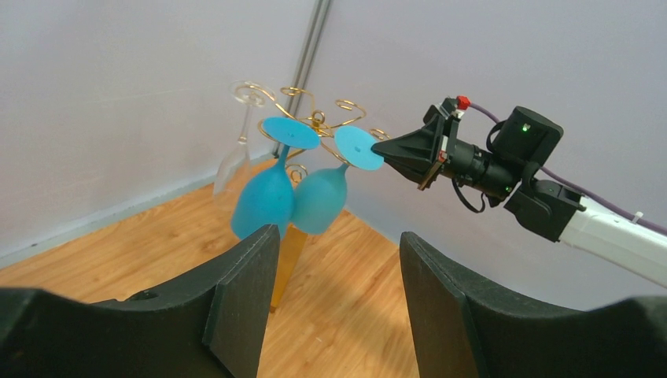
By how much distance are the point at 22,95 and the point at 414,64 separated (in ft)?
2.278

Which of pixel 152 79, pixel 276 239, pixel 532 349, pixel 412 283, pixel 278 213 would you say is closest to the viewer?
pixel 532 349

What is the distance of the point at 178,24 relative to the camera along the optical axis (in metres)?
0.563

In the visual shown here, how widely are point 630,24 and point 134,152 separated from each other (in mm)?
905

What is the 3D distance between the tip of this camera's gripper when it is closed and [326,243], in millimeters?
659

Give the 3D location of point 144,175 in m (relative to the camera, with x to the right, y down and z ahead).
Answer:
(-0.396, -0.035, 0.683)

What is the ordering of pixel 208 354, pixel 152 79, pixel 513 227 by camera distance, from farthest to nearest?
1. pixel 513 227
2. pixel 152 79
3. pixel 208 354

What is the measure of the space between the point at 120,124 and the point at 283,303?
427mm

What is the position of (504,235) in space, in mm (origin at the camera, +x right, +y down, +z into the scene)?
(393, 101, 804)

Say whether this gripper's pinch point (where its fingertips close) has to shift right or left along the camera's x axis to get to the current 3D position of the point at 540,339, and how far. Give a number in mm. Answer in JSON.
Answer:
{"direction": "right", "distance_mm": 29}

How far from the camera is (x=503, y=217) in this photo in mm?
792

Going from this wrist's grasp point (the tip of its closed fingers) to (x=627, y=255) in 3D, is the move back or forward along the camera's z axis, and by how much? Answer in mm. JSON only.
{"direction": "forward", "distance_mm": 255}

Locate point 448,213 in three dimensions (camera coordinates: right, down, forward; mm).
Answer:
(275, 52, 855)

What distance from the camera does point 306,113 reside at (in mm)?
972

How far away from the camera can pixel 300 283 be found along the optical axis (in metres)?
0.684

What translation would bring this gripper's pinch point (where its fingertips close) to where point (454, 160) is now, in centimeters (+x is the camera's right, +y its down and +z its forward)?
(15.5, -6.2, 30.7)

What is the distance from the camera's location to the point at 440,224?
34.57 inches

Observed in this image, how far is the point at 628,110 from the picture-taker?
609 millimetres

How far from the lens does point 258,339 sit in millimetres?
115

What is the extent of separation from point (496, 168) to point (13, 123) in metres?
0.652

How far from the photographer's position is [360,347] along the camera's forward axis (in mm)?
617

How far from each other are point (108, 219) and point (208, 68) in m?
0.350

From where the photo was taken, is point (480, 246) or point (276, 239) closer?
point (276, 239)

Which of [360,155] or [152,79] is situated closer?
[360,155]

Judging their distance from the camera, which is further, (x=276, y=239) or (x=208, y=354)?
(x=276, y=239)

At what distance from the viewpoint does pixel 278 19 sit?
2.457 feet

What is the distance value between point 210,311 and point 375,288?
703 mm
